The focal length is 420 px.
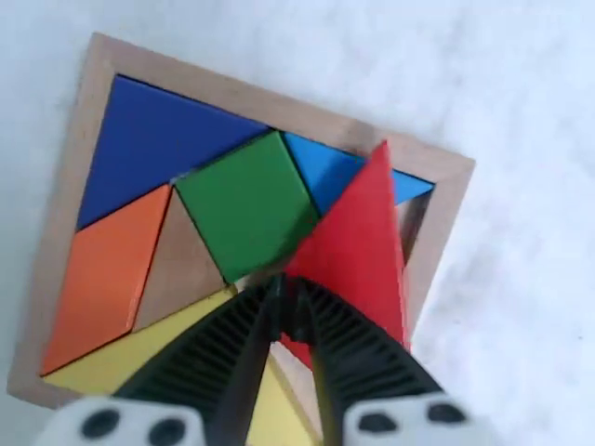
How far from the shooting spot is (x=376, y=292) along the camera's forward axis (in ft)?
0.38

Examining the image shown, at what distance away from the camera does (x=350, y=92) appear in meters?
0.13

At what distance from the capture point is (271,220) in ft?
0.41

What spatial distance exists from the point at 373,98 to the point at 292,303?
0.07 meters

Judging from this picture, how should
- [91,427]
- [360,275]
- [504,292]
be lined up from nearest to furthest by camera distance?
[91,427]
[360,275]
[504,292]

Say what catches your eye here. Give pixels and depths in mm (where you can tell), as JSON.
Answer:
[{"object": "yellow triangle", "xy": [150, 349]}, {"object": "red triangle", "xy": [358, 232], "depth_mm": 114}]

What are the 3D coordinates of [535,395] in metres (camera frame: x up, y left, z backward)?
(-0.059, -0.078, -0.144)

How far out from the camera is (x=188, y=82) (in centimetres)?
11.8

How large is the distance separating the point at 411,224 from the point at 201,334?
0.228 feet

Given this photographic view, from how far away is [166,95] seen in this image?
0.389ft

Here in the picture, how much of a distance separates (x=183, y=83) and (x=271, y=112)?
26 millimetres

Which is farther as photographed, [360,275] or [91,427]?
[360,275]

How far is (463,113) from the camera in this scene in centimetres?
12.7

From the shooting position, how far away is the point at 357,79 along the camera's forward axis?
0.12 metres

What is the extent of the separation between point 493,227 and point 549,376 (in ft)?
0.19

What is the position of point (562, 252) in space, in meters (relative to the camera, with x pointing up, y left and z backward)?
(-0.009, -0.082, -0.135)

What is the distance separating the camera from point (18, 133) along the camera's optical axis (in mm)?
127
